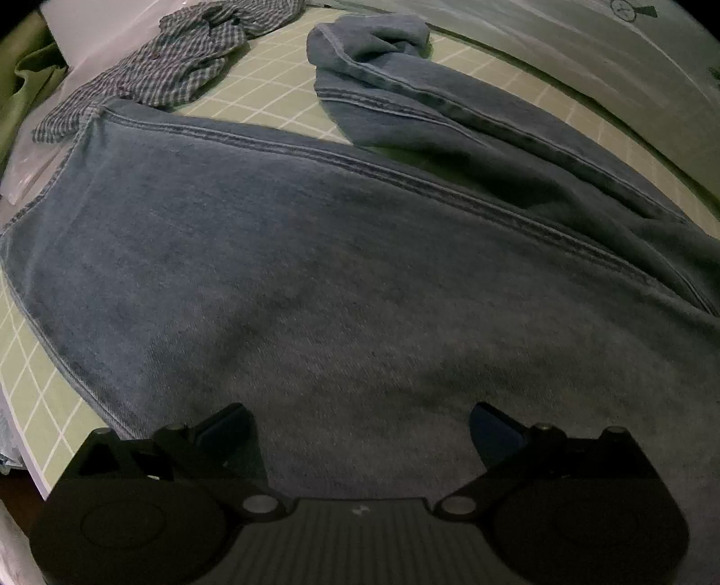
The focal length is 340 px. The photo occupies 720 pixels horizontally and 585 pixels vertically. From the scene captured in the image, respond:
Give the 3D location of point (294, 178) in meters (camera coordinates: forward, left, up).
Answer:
(0.202, 0.043, 0.090)

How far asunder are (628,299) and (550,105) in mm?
244

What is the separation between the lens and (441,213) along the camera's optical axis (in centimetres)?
19.0

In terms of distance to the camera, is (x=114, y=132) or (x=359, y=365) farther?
(x=114, y=132)

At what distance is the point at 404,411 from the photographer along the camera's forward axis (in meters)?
0.15

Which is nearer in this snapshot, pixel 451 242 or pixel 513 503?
pixel 513 503

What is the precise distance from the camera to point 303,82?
276 mm

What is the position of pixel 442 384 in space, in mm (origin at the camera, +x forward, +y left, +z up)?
(158, -40, -33)

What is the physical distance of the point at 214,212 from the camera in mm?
198

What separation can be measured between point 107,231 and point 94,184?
3.11 inches

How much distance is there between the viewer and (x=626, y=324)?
16.8 centimetres

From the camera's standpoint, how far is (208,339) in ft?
0.55

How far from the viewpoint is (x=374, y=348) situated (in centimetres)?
16.4

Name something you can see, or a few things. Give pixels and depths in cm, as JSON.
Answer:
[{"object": "blue checked shirt", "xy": [180, 59], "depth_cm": 26.2}, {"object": "green grid mat", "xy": [279, 94], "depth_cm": 26.8}]

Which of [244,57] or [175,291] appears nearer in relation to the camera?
[175,291]

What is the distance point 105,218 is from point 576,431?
0.36 meters

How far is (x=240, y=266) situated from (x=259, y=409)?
0.268 ft

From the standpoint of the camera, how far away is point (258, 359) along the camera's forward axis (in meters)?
0.16
